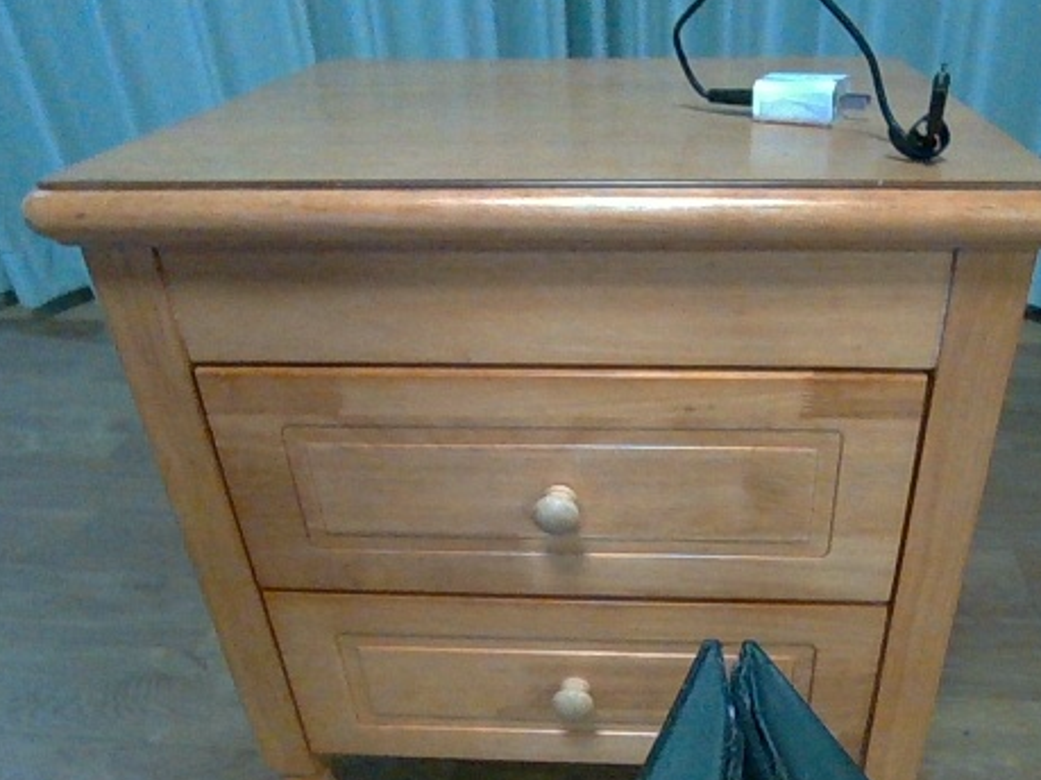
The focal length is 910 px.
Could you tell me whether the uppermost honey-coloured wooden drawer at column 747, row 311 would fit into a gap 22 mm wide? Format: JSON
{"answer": false}
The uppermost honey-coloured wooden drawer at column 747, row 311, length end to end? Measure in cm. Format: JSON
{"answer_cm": 37.4}
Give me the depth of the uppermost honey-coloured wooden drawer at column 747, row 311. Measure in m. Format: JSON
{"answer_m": 0.434}
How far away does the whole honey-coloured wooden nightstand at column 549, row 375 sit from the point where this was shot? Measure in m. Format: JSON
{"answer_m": 0.454}
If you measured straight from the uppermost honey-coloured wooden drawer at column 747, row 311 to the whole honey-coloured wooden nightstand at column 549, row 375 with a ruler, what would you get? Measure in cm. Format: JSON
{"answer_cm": 10.3}
